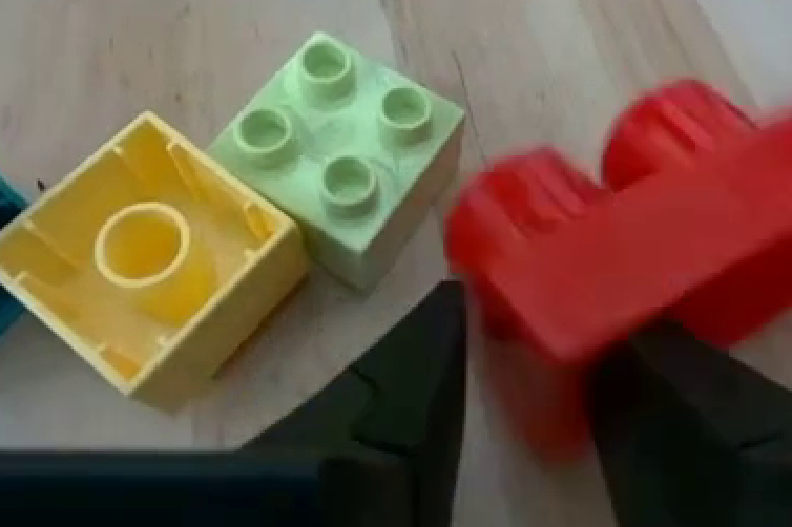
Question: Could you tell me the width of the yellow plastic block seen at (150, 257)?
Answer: Maybe 3.5 centimetres.

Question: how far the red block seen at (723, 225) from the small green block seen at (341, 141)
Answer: About 5.9 centimetres.

